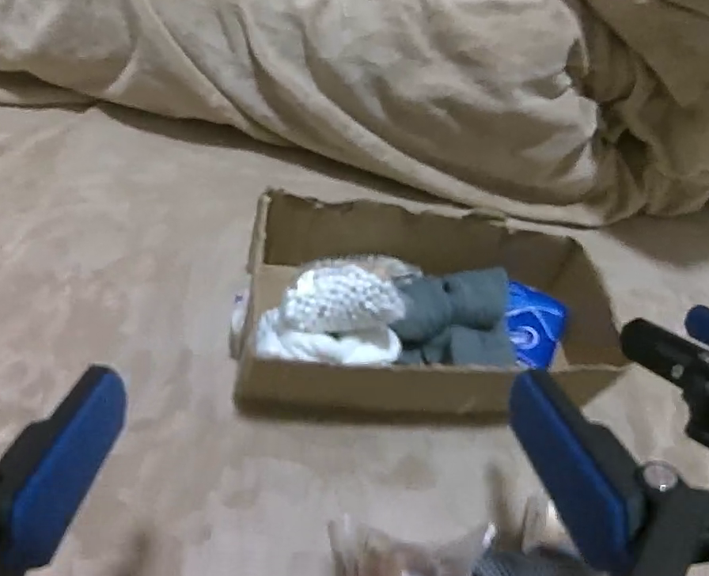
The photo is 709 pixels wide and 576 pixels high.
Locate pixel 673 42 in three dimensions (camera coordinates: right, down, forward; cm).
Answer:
(32.2, -22.8, 35.6)

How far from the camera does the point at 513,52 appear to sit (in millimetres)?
383

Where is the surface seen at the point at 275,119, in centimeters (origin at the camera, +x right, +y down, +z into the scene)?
(-6.9, -15.0, 41.1)

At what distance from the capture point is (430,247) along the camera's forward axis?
1.156 ft

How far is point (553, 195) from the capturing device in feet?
1.592

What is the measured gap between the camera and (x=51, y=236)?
0.311 m

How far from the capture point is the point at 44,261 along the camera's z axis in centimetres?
29.7

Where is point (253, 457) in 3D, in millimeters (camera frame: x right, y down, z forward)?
(-55, 98, 261)

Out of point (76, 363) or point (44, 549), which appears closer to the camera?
point (44, 549)

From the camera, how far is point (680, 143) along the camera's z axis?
45.9 centimetres

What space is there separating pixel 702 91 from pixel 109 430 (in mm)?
547

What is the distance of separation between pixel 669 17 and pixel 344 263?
39.9 cm

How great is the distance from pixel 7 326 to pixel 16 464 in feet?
0.807

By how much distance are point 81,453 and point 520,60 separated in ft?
1.417

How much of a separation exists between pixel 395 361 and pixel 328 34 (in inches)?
11.08

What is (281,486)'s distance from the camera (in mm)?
255

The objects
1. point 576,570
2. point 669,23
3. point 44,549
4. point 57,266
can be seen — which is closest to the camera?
point 44,549

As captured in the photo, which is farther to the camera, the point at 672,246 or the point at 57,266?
the point at 672,246

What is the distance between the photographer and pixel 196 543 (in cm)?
22.2

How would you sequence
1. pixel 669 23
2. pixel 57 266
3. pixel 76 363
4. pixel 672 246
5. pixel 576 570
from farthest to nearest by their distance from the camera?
pixel 672 246
pixel 669 23
pixel 57 266
pixel 76 363
pixel 576 570

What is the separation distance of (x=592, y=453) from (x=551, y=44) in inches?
16.50

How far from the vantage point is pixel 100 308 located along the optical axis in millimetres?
289

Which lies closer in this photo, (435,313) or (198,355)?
(198,355)
